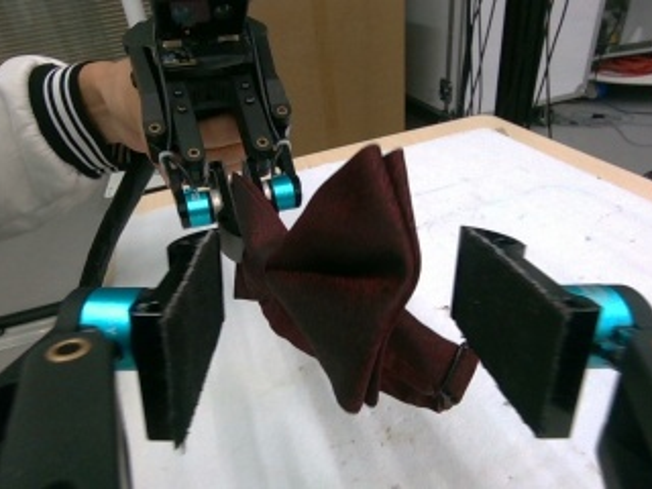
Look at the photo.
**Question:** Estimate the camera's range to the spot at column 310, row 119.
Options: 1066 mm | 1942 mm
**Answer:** 1942 mm

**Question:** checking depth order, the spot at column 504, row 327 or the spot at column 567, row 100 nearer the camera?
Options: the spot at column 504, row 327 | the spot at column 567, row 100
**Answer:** the spot at column 504, row 327

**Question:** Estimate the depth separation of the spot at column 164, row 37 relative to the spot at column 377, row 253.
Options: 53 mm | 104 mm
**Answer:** 104 mm

